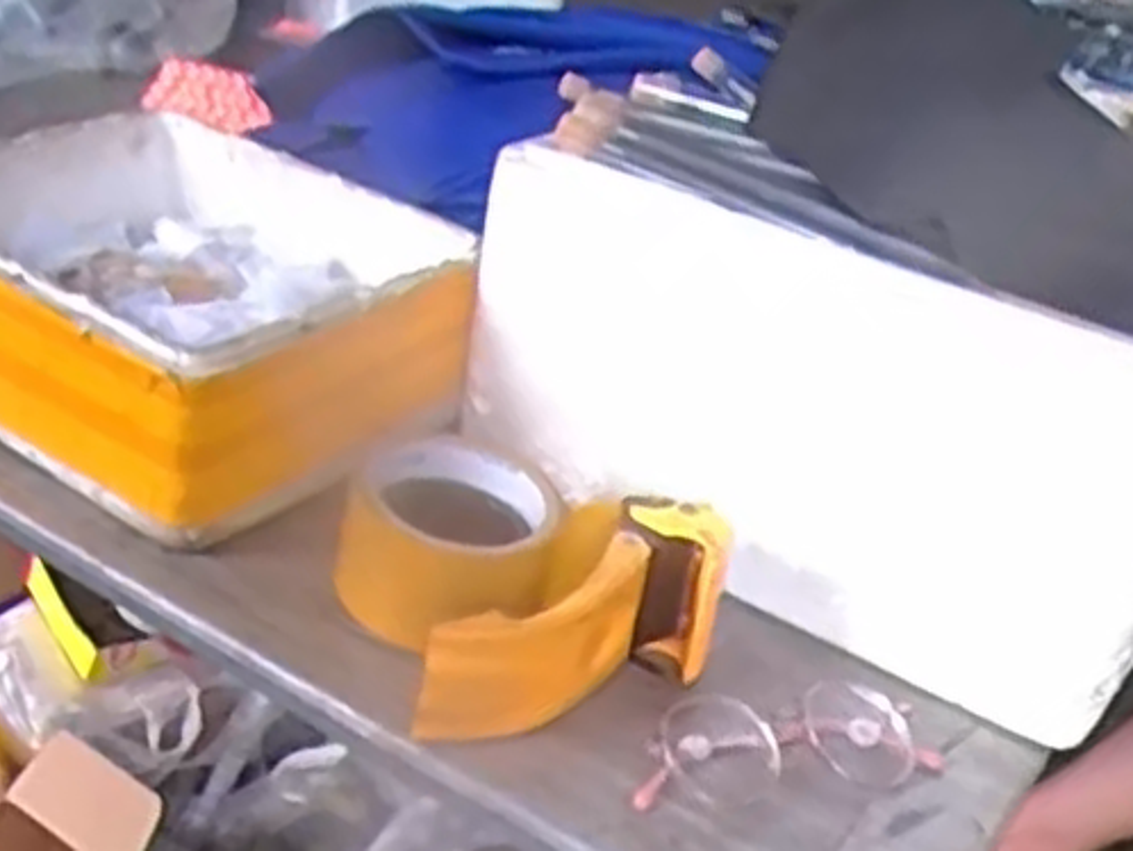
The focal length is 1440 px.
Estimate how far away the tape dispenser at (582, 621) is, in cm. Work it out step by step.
Opposite edges: (423, 655), (727, 567)
True size: about 13.3 cm
Size in pixels = sqrt((727 - 423)^2 + (655 - 567)^2) = 316 px
Distance = focal length * true size / size in pixels = 1440 * 13.3 / 316 = 60.6 cm
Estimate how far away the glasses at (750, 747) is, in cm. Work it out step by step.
Opposite edges: (630, 795), (943, 762)
True size: about 12.8 cm
Size in pixels = sqrt((943 - 630)^2 + (795 - 762)^2) = 315 px
Distance = focal length * true size / size in pixels = 1440 * 12.8 / 315 = 58.5 cm
